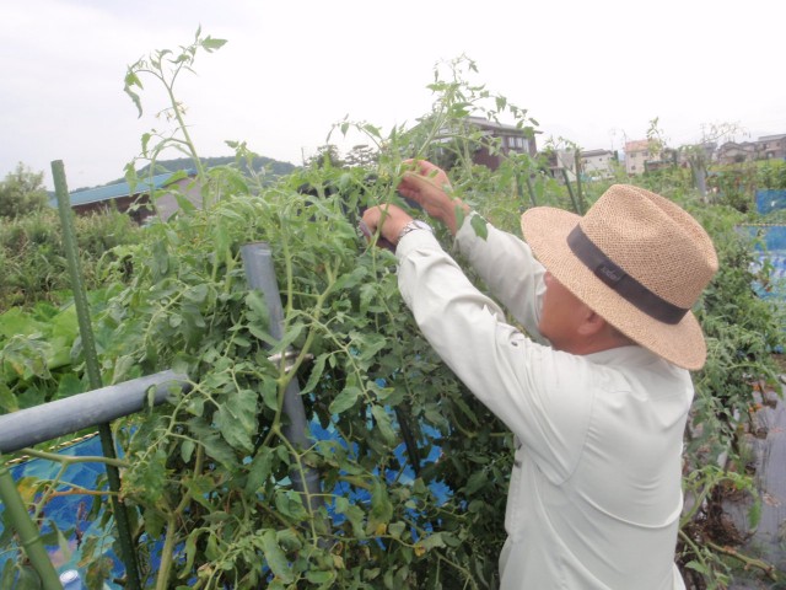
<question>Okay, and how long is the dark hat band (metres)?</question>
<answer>~0.21 meters</answer>
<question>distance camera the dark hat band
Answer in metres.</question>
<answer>~1.36 meters</answer>
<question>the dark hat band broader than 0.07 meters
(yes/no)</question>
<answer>no</answer>
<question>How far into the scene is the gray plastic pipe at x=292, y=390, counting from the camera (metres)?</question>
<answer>~1.29 meters</answer>
